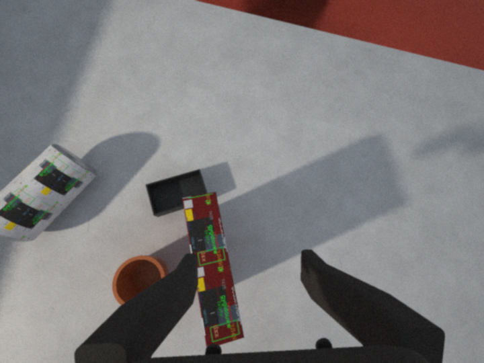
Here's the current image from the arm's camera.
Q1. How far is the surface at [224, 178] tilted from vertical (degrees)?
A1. 90

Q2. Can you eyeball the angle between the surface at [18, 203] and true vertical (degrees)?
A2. 73

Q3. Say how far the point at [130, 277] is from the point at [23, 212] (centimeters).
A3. 15

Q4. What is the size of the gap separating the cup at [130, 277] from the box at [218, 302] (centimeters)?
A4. 5

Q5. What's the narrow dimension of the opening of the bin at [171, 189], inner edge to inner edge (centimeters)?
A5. 4

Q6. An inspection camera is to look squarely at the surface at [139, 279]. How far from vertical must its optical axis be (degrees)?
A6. 0

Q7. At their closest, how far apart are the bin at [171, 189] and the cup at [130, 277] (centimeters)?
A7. 5

